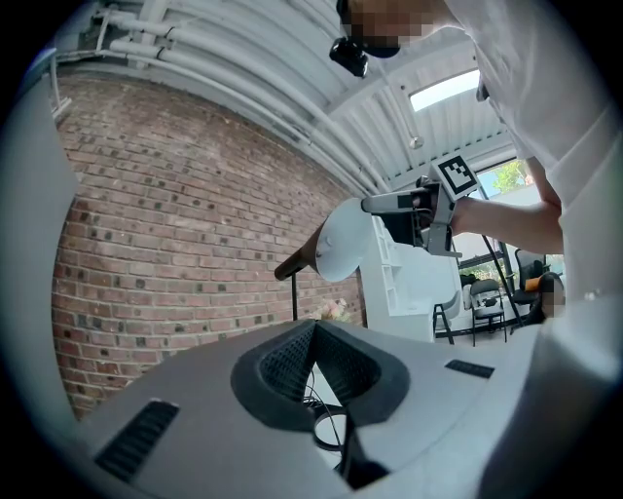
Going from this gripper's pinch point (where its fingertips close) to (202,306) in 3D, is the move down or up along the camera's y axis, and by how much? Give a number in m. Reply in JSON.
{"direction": "down", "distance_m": 0.208}

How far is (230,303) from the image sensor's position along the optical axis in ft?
2.100

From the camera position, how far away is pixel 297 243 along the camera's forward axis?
3.513 ft

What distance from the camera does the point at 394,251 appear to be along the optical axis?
1.953m

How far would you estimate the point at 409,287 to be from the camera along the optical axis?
6.570 ft

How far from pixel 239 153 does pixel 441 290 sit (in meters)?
2.839

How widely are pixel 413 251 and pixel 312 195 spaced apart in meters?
1.831

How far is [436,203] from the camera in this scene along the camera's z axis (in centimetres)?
17.5

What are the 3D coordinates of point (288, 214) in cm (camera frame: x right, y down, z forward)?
(-17.9, -25.0, 107.7)

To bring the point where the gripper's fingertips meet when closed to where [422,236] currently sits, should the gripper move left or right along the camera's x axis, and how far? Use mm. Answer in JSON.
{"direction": "right", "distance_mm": 168}

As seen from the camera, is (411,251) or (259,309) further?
(411,251)

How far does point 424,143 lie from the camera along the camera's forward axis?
5.681 ft

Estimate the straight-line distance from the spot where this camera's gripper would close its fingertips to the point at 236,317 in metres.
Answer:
0.716

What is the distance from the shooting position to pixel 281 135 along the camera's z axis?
4.215 feet

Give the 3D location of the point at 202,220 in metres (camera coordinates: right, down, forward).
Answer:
(-0.549, -0.138, 0.633)

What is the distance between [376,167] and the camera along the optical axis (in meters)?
2.279

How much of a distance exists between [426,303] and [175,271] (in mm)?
2068

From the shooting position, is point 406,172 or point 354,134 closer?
point 354,134

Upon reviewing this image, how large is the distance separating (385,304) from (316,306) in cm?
72.5

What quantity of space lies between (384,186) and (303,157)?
4.653 ft

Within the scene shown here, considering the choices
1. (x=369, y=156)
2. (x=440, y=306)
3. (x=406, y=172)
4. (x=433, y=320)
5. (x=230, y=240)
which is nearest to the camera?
(x=230, y=240)

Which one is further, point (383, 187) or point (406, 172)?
point (406, 172)

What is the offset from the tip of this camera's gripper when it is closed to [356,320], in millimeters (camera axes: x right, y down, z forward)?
(439, 675, 1262)

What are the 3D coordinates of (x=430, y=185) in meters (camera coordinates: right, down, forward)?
(0.173, -0.092, 0.172)

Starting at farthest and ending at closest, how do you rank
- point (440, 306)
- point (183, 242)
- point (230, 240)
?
1. point (440, 306)
2. point (230, 240)
3. point (183, 242)

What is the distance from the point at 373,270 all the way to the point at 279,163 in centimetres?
135.1

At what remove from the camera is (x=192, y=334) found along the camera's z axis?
47.5 centimetres
